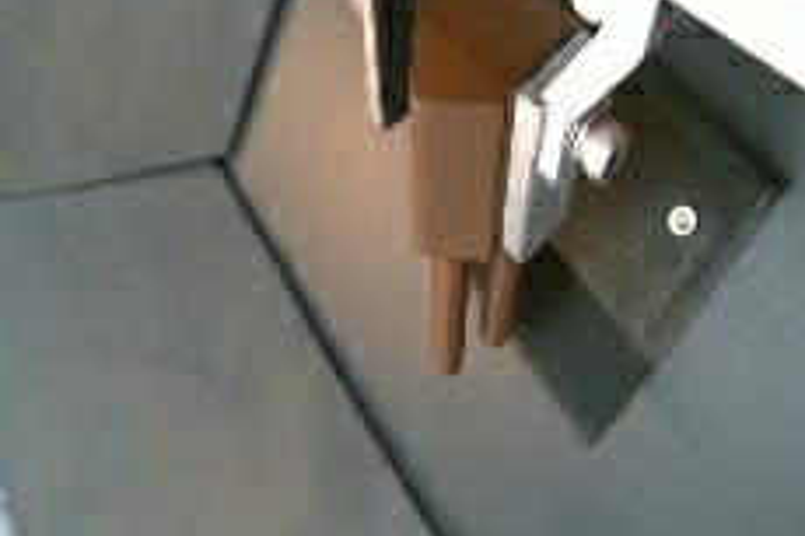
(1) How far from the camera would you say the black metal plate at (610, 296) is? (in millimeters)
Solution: Approximately 248 millimetres
